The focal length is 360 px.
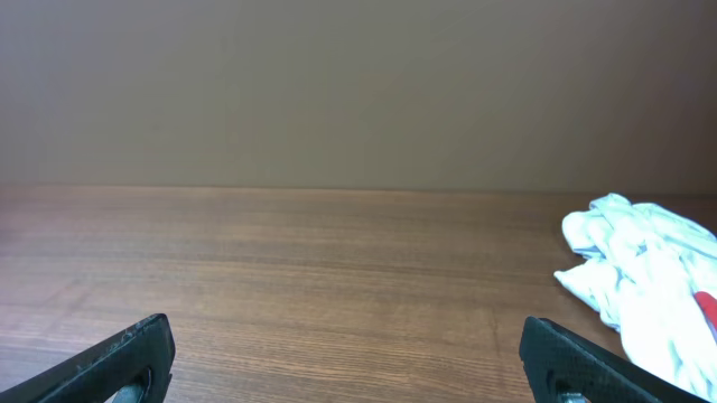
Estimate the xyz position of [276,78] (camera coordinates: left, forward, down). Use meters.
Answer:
(0.123, 0.563, -0.188)

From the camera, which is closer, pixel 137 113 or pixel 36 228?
pixel 36 228

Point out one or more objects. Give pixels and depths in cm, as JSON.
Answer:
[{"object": "plain beige wall", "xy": [359, 88], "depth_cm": 55.3}, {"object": "crumpled white garment", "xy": [643, 280], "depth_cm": 25.8}, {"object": "brown wooden table", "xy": [337, 258], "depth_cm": 44.7}]

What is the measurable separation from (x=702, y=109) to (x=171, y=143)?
0.824m

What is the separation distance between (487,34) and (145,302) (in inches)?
21.21

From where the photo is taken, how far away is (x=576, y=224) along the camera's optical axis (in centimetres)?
39.7

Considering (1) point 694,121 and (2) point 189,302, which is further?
(1) point 694,121

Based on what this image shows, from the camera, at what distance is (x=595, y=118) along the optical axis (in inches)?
20.68

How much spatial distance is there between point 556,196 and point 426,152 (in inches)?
8.44

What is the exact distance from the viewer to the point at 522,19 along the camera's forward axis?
478 mm

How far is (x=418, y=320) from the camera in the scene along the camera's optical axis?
34.8 cm

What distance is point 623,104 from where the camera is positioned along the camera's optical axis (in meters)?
0.511

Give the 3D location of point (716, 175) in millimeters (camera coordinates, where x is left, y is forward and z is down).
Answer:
(-540, 539, -38)

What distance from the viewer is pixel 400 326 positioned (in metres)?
0.341

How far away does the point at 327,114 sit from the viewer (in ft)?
1.901

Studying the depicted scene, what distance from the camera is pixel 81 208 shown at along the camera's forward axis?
24.23 inches

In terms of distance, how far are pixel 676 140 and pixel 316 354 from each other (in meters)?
0.586
